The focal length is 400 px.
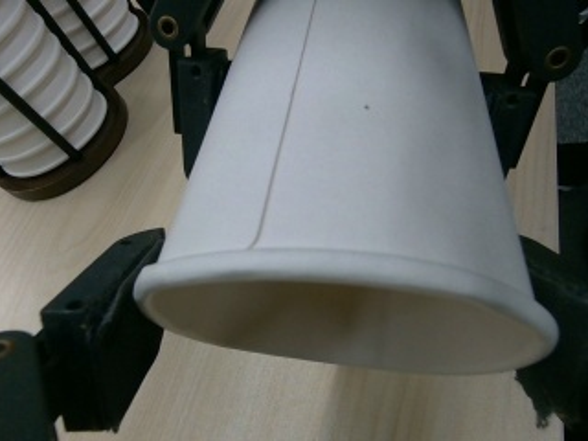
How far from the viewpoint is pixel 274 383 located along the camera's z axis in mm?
167

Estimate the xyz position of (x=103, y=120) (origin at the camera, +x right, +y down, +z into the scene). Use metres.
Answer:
(-0.132, -0.069, 0.273)

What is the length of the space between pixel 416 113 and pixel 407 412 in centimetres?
12.3

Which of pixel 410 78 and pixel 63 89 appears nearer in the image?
pixel 410 78

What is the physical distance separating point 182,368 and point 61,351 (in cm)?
12.6

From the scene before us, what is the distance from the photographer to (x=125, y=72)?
1.045 ft

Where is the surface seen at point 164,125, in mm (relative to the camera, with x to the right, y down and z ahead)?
(-90, -66, 275)

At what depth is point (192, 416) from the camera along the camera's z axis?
169mm

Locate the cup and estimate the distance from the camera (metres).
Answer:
[357, 166], 0.063 metres

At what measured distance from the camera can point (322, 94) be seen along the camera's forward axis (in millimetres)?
71

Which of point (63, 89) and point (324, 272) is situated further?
point (63, 89)

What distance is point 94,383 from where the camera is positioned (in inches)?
2.61

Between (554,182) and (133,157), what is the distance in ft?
0.798

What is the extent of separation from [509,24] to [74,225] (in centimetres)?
25.1

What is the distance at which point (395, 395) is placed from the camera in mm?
153

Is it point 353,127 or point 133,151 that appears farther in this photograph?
point 133,151

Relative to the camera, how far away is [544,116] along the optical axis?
0.200 meters

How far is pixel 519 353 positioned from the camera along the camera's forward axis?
72 mm
